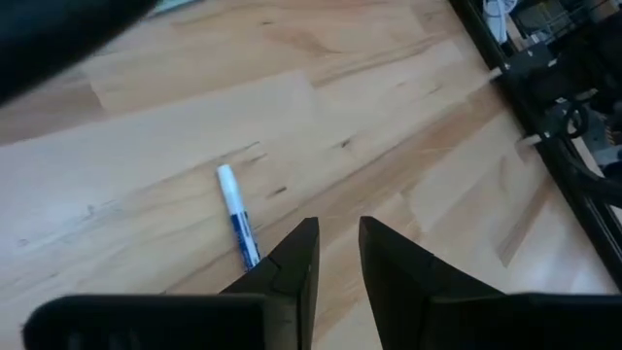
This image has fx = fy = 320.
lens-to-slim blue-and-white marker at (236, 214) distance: 192 millimeters
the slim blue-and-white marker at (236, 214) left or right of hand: left
